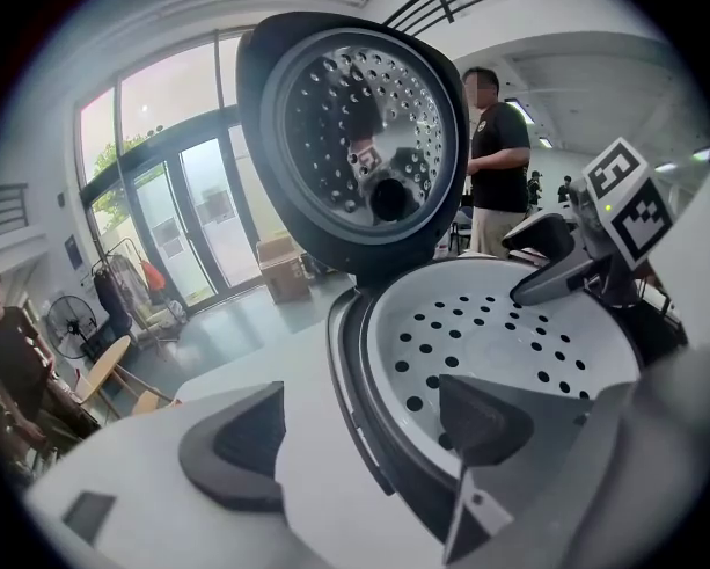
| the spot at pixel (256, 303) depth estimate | 222 centimeters |
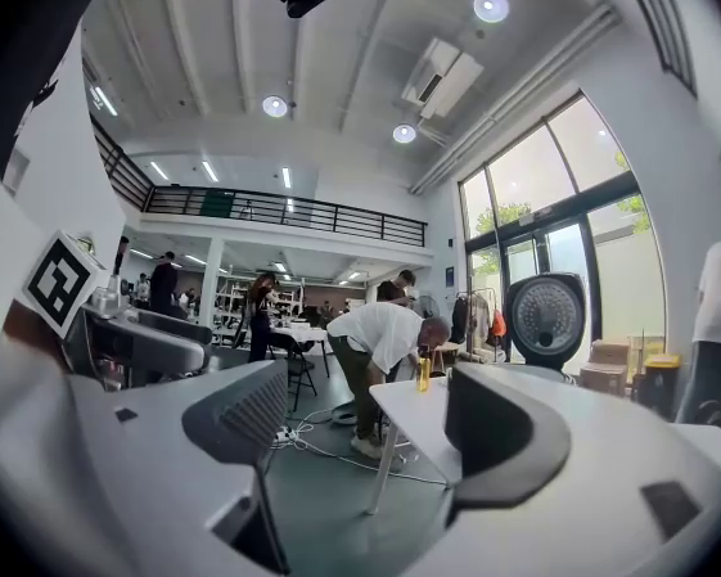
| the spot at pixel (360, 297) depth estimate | 744 centimeters |
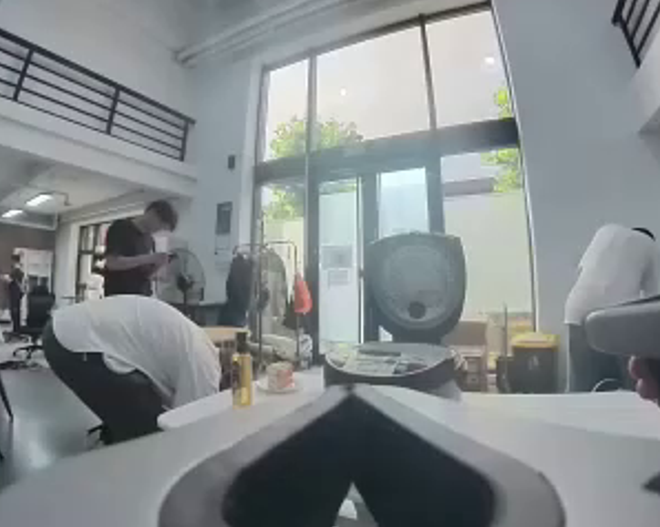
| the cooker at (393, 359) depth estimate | 57 centimeters |
